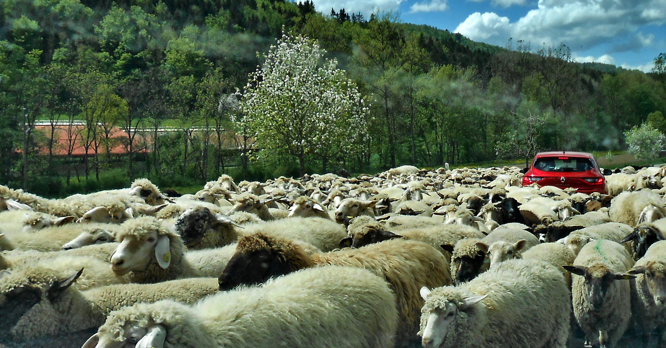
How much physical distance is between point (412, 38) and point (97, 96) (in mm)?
27720

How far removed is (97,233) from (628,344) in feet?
18.9

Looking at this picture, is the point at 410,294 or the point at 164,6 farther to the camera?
the point at 164,6

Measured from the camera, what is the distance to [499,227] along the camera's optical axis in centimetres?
654

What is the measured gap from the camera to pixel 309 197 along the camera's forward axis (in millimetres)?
7984

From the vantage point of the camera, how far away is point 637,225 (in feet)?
20.5

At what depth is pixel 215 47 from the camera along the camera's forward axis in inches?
2400

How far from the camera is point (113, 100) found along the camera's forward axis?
26859 millimetres

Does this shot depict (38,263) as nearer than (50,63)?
Yes

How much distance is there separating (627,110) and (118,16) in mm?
62396

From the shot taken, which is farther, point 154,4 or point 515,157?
point 154,4

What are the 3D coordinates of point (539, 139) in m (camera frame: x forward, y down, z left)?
(45.44, -3.16, -19.11)

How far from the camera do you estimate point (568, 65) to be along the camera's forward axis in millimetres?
52312

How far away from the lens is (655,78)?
53.8m

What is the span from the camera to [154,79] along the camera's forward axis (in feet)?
110

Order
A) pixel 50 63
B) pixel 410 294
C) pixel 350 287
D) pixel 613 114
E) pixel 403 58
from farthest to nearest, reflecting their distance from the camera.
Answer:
pixel 613 114 → pixel 403 58 → pixel 50 63 → pixel 410 294 → pixel 350 287

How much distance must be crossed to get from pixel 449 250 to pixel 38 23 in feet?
175

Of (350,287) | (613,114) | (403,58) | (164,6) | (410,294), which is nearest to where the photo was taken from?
(350,287)

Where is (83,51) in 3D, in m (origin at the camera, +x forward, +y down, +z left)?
(36.50, -9.10, 18.48)

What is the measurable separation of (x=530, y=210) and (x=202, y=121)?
2456 cm

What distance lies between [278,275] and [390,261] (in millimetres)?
1013

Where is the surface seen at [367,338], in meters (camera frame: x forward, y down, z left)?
(3.43, 1.15, -0.24)

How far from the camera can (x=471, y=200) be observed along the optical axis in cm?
938
